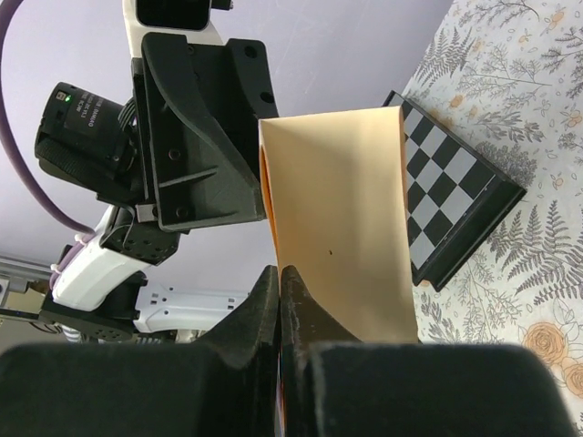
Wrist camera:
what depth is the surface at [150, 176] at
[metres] approx. 0.217 m
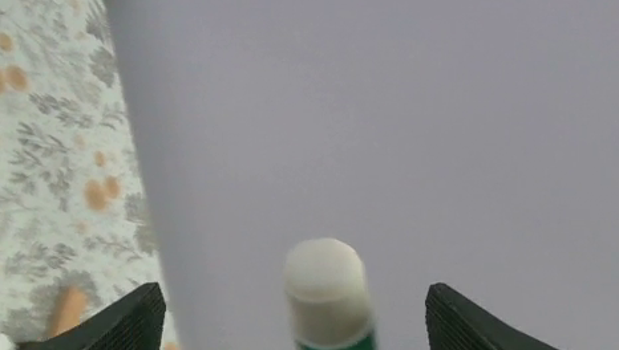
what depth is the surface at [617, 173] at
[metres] approx. 0.722 m
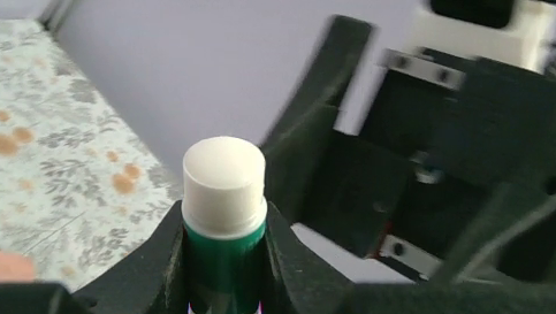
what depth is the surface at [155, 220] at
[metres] approx. 0.744 m
